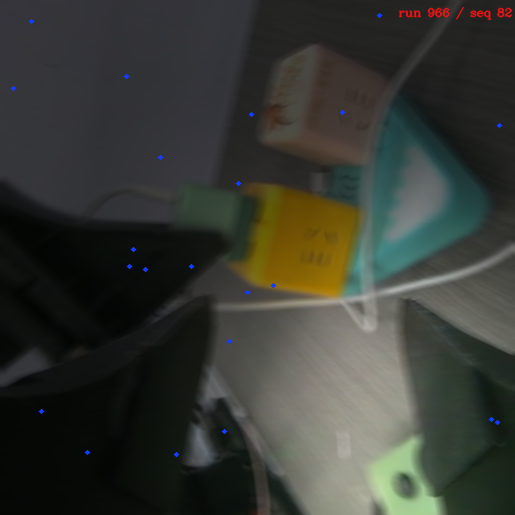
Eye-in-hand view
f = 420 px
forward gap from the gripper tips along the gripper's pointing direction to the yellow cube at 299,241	8.2 centimetres
